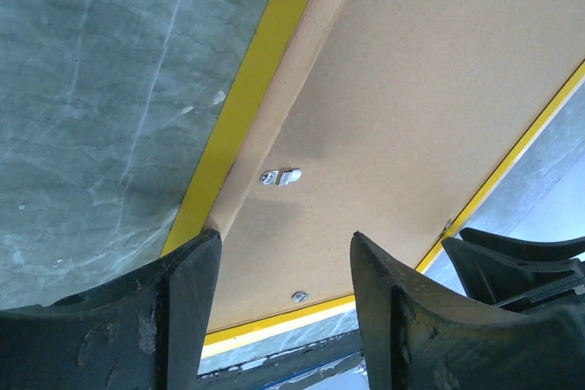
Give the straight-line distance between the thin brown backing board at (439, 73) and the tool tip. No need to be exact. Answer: 137 millimetres
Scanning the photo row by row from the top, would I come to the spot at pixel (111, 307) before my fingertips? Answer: no
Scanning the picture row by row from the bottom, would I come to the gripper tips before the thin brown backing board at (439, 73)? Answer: yes
